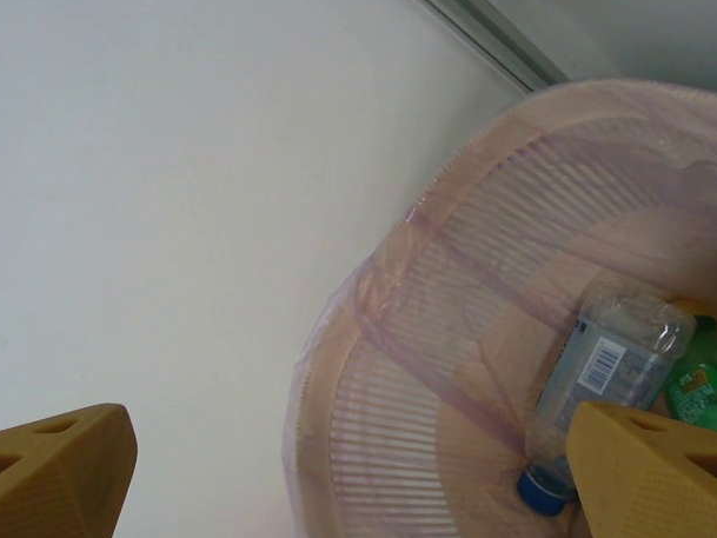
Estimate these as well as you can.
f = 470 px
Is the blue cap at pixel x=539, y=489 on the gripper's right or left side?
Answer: Right.
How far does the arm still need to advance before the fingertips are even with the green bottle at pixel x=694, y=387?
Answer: 14.0 centimetres.
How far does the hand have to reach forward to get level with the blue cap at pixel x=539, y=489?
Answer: 14.5 centimetres.
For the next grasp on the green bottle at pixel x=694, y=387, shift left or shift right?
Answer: Right.
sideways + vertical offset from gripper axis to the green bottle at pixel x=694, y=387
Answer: Right by 20.3 centimetres; down by 11.7 centimetres.
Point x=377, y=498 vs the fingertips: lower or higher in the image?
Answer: Lower.
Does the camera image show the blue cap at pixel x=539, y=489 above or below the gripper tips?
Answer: Below.
